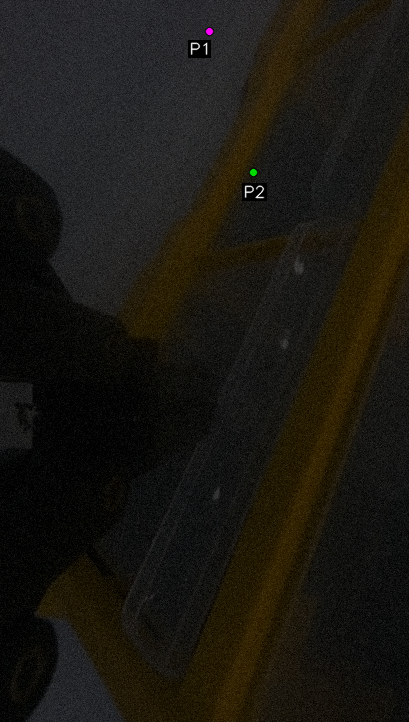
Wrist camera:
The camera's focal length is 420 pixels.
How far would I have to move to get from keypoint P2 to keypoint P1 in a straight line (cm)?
approximately 8.6cm
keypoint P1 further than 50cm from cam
nope
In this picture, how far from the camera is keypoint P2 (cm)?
approximately 18.6cm
